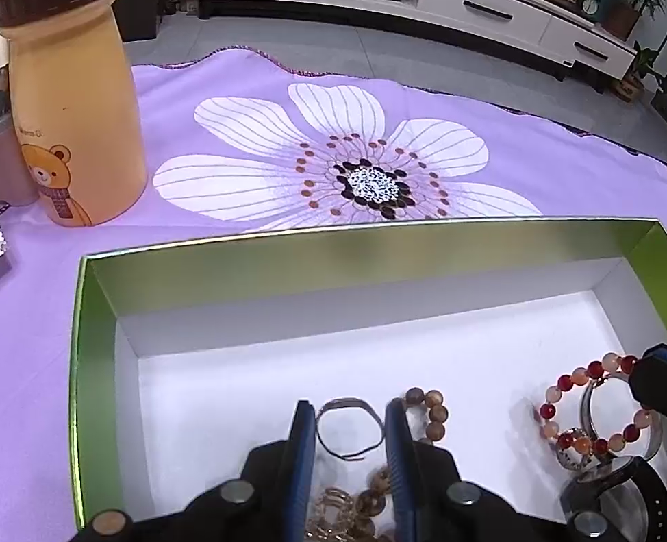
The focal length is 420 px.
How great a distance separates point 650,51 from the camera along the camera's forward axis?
1.67 meters

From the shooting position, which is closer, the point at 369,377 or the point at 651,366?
the point at 651,366

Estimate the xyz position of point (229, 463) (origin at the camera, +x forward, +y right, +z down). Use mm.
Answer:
(148, -41, 74)

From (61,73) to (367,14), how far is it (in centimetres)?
162.7

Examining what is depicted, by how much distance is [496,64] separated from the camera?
62.84 inches

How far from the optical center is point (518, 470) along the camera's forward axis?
0.537 ft

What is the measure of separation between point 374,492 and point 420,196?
18.1cm

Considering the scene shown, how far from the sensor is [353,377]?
179 millimetres

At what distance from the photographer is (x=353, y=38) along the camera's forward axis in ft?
4.70

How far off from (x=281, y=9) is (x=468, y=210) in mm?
1524

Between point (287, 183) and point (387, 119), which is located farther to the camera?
point (387, 119)

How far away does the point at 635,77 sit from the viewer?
175.8cm

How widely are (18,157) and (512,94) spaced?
1.64 meters

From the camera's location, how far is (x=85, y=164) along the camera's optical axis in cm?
17.7

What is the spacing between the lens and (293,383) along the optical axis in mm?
173

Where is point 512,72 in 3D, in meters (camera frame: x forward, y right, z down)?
(1.586, 0.771, -0.889)

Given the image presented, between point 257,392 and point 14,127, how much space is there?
0.593ft

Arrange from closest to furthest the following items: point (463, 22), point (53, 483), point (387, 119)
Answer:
point (53, 483), point (387, 119), point (463, 22)

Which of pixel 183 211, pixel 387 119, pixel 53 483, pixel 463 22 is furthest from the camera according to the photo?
pixel 463 22

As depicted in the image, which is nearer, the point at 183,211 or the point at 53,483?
the point at 53,483

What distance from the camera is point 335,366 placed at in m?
0.18

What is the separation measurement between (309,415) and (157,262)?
0.06 m

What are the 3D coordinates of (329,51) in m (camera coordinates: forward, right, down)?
(1.331, -0.018, -0.770)
